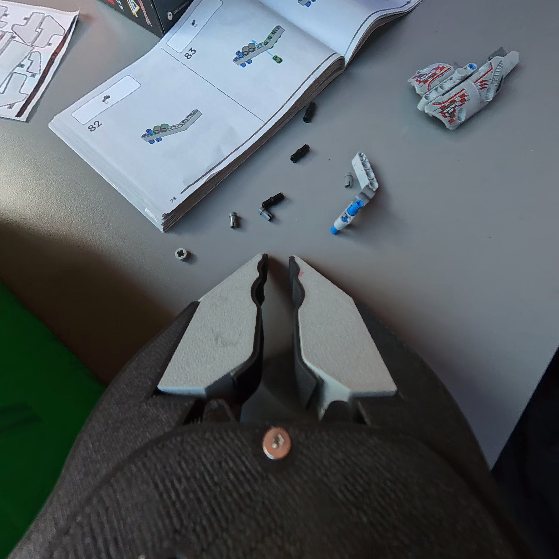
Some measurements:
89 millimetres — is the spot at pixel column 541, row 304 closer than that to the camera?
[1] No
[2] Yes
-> [1]
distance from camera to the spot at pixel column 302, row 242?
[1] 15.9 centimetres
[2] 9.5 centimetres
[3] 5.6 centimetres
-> [1]
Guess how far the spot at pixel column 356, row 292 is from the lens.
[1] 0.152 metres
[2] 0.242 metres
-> [1]
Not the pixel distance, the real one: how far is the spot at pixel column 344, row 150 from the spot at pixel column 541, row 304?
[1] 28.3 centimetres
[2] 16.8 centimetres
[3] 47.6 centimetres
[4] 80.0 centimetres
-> [2]
